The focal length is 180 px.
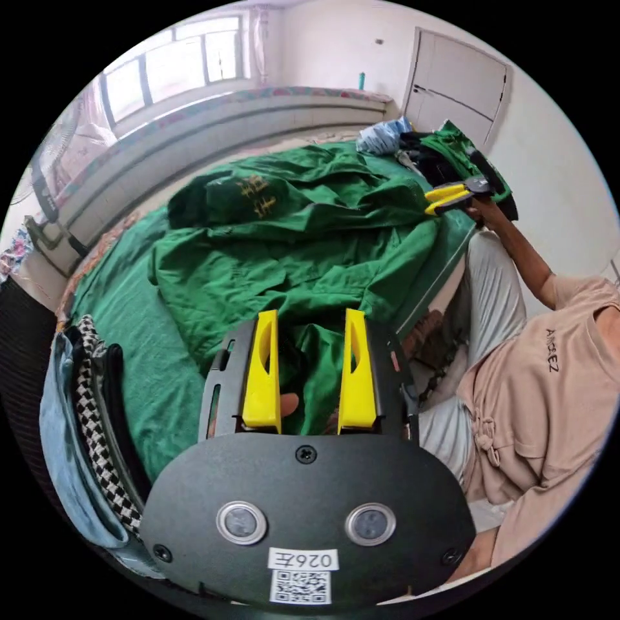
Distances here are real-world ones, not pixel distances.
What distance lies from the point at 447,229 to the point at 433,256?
0.19 meters

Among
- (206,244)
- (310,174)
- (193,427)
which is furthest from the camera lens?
(310,174)

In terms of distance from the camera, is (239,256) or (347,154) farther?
(347,154)

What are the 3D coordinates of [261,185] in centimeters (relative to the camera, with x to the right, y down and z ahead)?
(-13.3, -34.1, 39.0)

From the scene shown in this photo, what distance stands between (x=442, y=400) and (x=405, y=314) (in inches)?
15.06

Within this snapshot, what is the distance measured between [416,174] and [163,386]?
1277 mm

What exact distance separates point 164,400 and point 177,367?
0.244 ft

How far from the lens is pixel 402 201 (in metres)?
0.40

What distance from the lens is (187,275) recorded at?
1.088 feet

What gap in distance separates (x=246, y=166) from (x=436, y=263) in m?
0.64

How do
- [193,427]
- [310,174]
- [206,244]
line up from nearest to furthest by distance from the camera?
1. [193,427]
2. [206,244]
3. [310,174]

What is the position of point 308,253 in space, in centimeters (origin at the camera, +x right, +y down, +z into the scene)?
(-0.9, -14.0, 39.1)

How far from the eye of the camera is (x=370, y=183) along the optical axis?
1.754ft

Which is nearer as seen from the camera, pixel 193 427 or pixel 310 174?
pixel 193 427

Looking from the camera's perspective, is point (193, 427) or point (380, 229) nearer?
point (193, 427)

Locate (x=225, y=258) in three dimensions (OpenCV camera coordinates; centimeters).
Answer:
(-19.4, -13.0, 36.5)

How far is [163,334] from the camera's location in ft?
1.09

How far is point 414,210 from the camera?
40.6 centimetres

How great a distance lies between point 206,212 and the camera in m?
0.41

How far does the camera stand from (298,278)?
1.172 feet

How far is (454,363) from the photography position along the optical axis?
1.640 feet

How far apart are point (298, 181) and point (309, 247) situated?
32.0 cm

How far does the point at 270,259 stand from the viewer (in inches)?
14.77
